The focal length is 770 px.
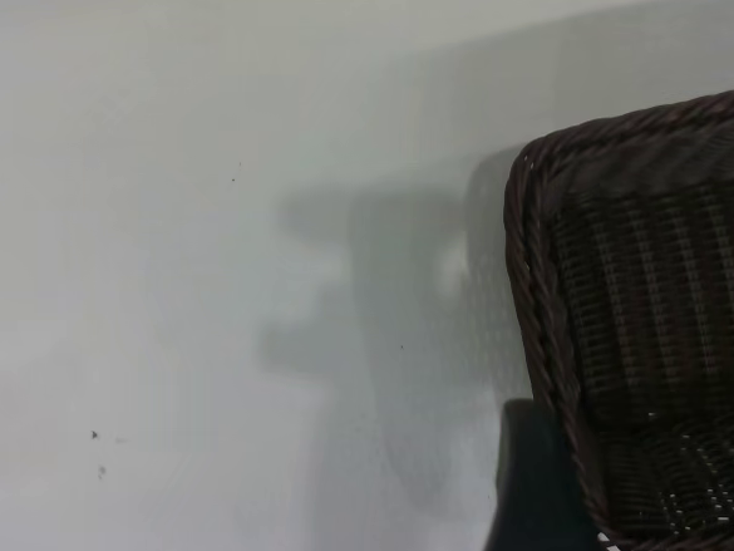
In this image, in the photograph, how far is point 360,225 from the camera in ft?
1.445

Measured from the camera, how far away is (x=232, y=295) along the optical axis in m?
0.443

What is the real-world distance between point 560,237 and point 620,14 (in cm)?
13.2

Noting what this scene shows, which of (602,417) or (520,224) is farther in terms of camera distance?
(520,224)

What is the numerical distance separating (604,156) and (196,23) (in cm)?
24.4

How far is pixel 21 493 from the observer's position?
0.448 meters

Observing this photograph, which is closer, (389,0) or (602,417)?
(602,417)

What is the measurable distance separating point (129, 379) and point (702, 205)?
0.335m

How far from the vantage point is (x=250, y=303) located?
442 mm

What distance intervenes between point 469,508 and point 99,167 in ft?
0.941

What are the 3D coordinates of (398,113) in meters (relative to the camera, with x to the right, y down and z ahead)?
(0.018, -0.093, 0.439)

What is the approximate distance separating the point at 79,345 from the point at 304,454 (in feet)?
0.468

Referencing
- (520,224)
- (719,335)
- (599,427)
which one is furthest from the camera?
(719,335)

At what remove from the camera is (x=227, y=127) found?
0.443 m

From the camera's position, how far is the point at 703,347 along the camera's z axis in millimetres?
422

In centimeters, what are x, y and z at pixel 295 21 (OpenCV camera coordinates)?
(-4.0, -14.4, 44.1)

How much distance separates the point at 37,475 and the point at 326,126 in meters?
0.259

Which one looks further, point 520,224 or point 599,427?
point 520,224

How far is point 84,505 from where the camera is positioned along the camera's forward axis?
0.446 meters

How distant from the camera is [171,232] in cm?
44.4

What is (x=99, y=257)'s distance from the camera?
0.446m

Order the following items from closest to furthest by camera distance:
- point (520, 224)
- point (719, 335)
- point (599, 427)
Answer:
point (599, 427) → point (520, 224) → point (719, 335)

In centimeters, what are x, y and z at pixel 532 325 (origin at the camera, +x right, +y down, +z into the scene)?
(7.3, 2.2, 33.7)
